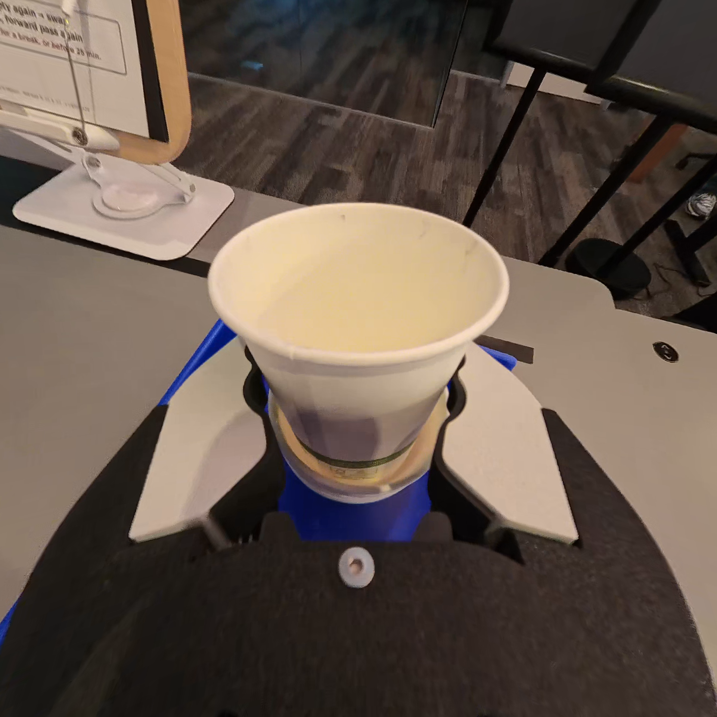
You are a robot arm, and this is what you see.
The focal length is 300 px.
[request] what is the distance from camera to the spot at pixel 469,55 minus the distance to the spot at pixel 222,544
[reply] The additional distance from the camera to the spot at pixel 469,55, beyond the spot at pixel 222,544, is 307.8 cm.
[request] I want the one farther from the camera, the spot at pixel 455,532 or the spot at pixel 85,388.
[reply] Of the pair the spot at pixel 455,532 and the spot at pixel 85,388, the one farther out is the spot at pixel 85,388.
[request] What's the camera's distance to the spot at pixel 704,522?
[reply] Seen from the camera, the spot at pixel 704,522 lies at a depth of 31.1 cm.
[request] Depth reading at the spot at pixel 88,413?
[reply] Seen from the camera, the spot at pixel 88,413 lies at a depth of 26.6 cm.
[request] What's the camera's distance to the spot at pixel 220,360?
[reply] From the viewpoint of this photo, the spot at pixel 220,360 is 10.4 cm away.
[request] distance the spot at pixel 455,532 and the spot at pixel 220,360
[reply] Measured in 3D, the distance from the spot at pixel 455,532 to the spot at pixel 220,360 is 8.8 cm.
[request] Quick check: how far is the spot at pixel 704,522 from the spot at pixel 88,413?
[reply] Measured in 3D, the distance from the spot at pixel 704,522 to the spot at pixel 88,413 is 61.1 cm.
